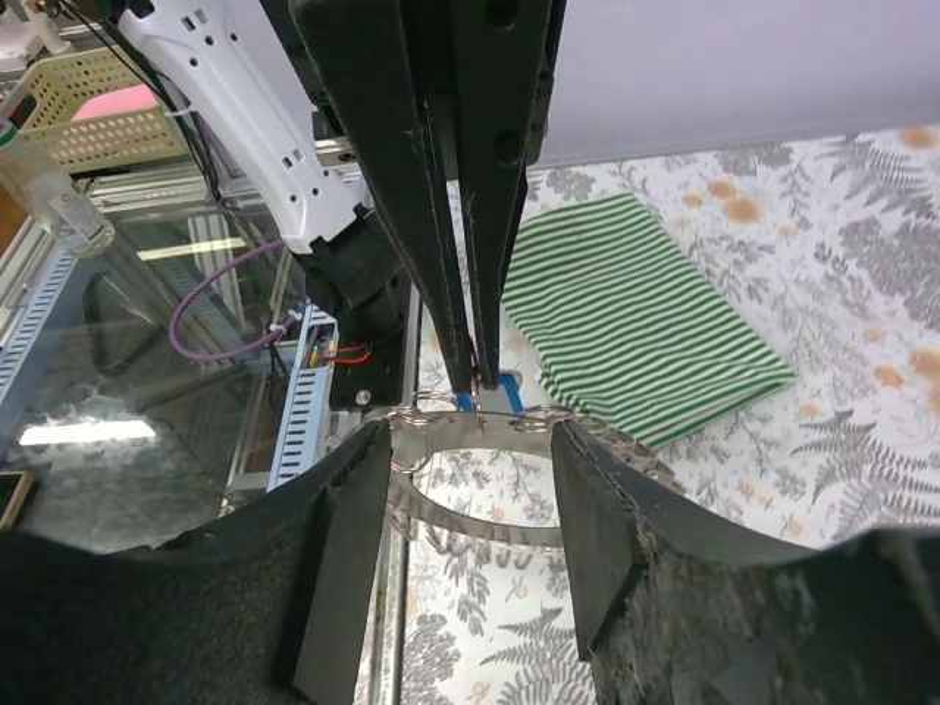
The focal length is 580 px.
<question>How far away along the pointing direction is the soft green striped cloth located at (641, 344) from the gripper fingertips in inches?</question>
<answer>The soft green striped cloth lies ahead of the gripper tips, along the gripper axis, by 10.9 inches.</answer>
